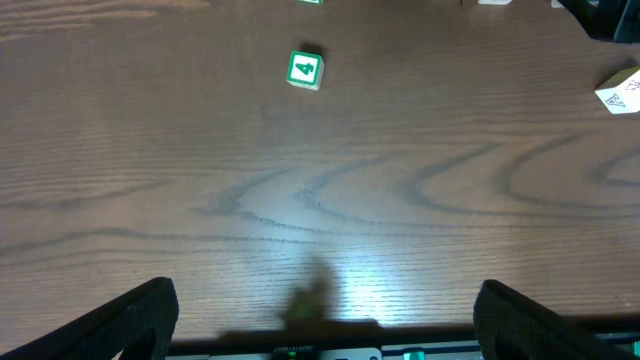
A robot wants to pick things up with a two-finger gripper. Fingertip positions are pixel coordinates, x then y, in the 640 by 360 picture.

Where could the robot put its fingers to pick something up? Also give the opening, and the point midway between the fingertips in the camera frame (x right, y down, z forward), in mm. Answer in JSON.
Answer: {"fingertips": [[283, 68], [332, 78]], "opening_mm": 52, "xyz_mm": [-15, -111, 336]}

